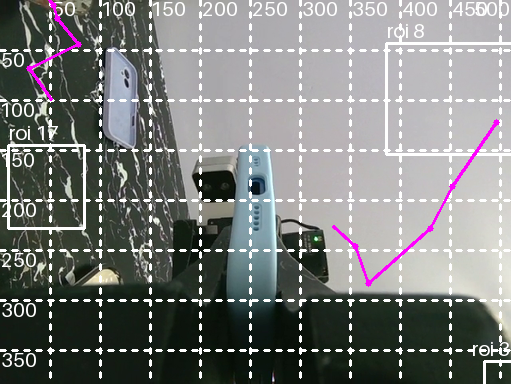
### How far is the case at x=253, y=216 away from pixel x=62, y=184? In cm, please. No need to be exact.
37 cm

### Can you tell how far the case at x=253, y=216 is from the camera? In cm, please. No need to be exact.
9 cm

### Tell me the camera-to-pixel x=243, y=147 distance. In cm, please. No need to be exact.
12 cm

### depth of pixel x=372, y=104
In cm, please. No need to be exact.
74 cm

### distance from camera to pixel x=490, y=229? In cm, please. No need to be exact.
79 cm

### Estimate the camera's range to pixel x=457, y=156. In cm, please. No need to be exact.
75 cm

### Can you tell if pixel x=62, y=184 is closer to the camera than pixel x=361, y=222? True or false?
true

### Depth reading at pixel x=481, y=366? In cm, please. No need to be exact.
3 cm

